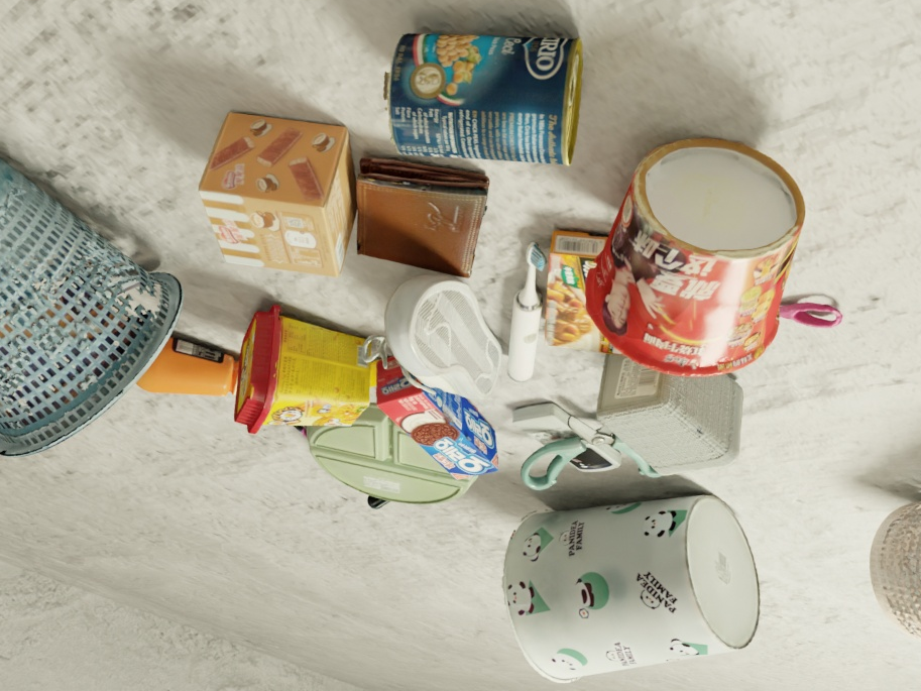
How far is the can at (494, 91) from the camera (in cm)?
57.1
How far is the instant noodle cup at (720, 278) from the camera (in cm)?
62.2
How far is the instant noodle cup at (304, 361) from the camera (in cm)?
95.6
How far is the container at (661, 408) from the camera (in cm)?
86.4
